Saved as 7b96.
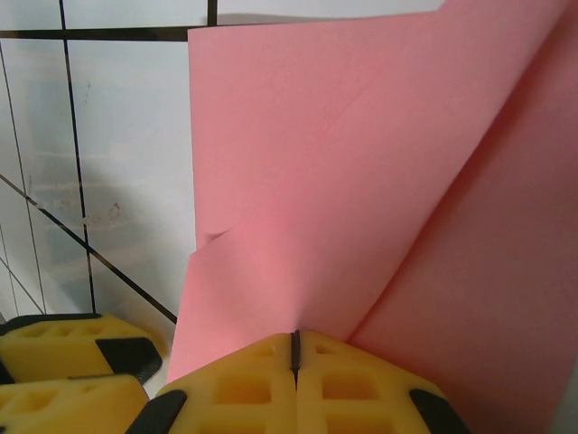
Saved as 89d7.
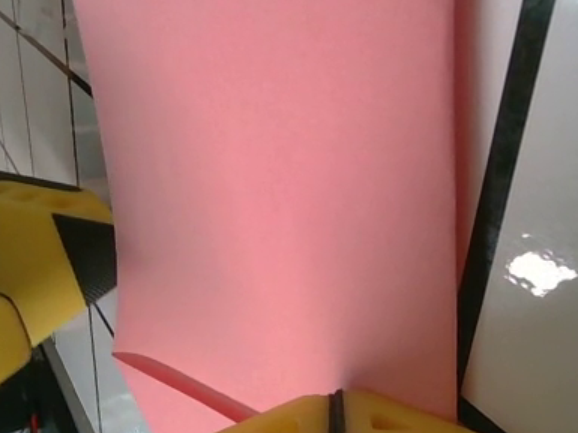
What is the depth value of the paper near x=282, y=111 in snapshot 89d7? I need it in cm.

10.1 centimeters

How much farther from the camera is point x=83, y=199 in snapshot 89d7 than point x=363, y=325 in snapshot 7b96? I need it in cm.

10.8 centimeters

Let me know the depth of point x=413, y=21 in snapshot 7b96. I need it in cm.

6.0 centimeters

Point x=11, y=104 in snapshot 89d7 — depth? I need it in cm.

36.4 centimeters

